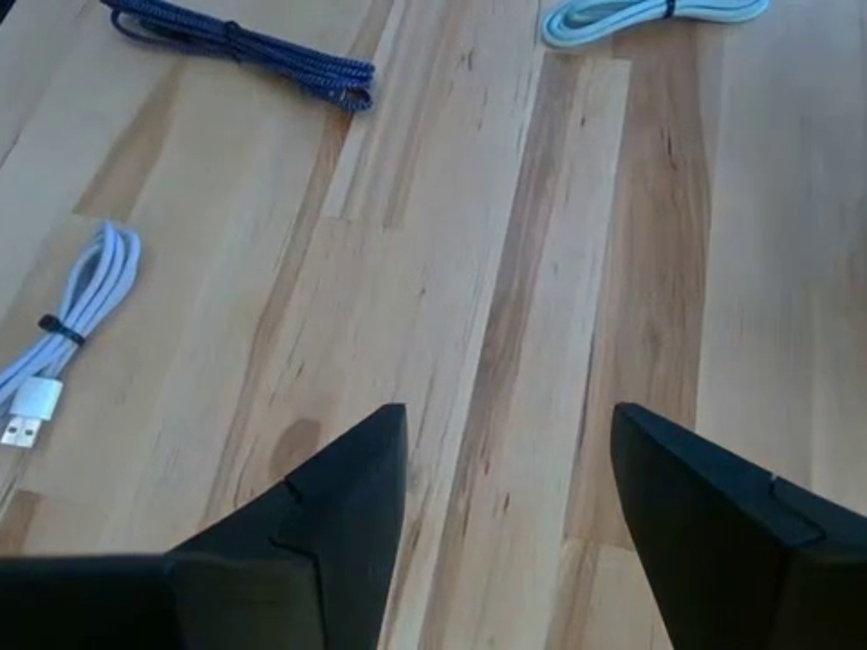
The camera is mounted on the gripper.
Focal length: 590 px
fingertips to the USB plug near 35,399: 23 cm.
